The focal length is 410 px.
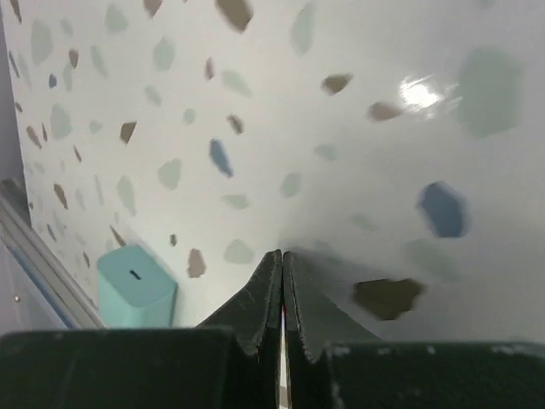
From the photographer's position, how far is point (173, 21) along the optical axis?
0.497 ft

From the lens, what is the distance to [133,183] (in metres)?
0.211

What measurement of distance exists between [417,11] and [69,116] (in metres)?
0.205

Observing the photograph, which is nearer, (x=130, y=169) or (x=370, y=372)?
(x=370, y=372)

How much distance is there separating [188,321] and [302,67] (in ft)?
0.510

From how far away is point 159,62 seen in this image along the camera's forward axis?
0.165 m

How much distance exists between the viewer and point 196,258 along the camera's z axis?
19.5 centimetres

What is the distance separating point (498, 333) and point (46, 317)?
0.421 meters

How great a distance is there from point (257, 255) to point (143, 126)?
8.1 cm

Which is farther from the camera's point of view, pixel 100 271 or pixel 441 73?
pixel 100 271

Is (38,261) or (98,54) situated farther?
(38,261)

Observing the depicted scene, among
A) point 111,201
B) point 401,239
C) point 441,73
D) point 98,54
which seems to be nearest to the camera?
point 441,73

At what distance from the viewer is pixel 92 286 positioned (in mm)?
304

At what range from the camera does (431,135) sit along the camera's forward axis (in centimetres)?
10.2

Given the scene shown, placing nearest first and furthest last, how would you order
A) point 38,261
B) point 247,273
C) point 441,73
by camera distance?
point 441,73 < point 247,273 < point 38,261

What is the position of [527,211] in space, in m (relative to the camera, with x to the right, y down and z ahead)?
(0.060, 0.002, 0.092)

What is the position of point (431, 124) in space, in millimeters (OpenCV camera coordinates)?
(40, -20, 101)

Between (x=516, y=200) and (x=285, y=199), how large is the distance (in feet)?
0.239

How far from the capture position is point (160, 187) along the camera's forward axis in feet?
0.640

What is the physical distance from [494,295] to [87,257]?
0.879 ft

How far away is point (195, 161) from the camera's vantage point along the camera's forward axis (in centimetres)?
17.0

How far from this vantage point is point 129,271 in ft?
0.706

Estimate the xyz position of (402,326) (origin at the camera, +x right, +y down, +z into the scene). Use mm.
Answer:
(41, 39, 127)
